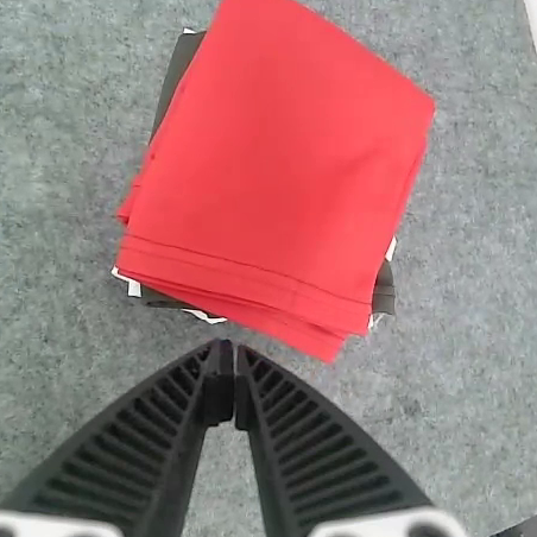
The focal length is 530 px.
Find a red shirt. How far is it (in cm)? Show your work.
Position in the image: (277, 187)
Edge pixels: (235, 322), (332, 22)
Size in pixels = √((332 − 235)² + (322 − 22)²) = 315 px
Physical size ≈ 18.0 cm
Depth = focal length × physical size / size in pixels = 530 × 18.0 / 315 = 30.3 cm
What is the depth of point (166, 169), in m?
0.271
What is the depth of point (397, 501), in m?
0.084
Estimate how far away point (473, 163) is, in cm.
41.2
